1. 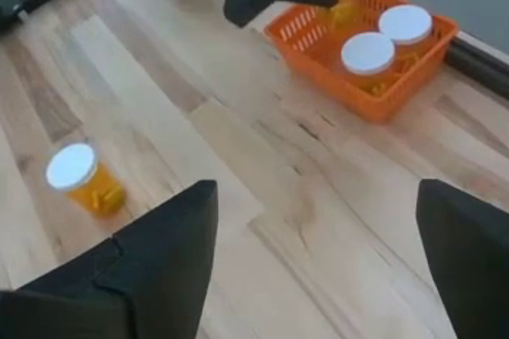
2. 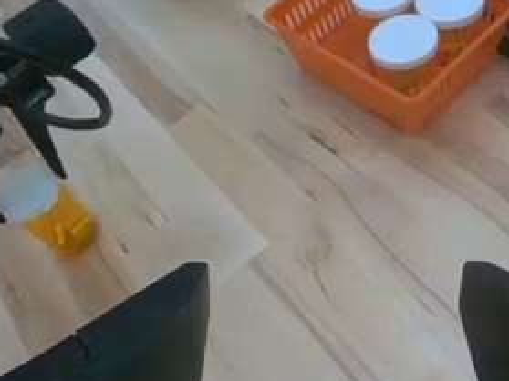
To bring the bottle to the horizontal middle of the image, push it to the left.
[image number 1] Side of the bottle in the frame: left.
